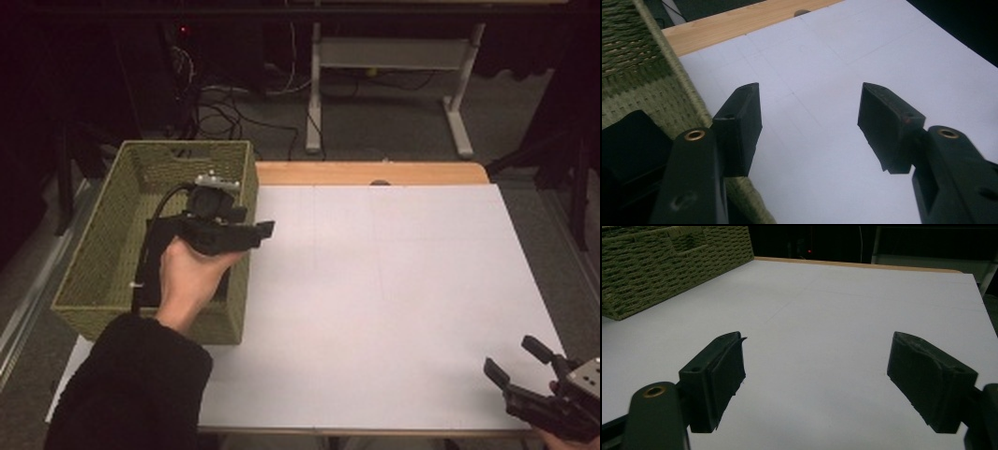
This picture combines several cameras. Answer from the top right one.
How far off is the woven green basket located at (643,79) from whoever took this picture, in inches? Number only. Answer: 11.4
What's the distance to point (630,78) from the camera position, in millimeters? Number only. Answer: 287
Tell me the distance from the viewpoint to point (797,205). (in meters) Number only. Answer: 0.239
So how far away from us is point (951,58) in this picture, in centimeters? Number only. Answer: 41.5
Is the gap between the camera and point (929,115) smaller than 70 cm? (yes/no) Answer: yes
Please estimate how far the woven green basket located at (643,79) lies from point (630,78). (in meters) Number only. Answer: 0.018
